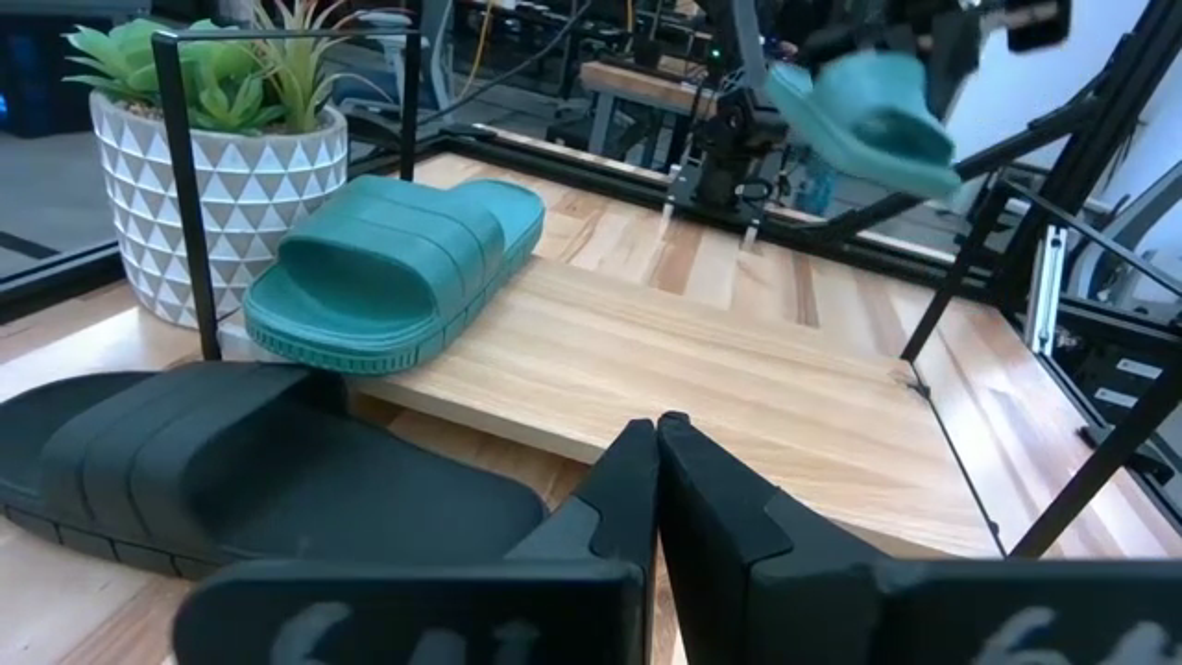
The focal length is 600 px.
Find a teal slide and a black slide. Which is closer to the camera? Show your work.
Teal slide: at (399, 257), depth ≈ 29.7 cm
Black slide: at (187, 470), depth ≈ 20.9 cm
Compare the depths: 20.9 < 29.7
Closer: black slide
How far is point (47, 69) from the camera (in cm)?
241.8
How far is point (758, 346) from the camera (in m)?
0.411
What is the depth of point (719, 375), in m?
0.369
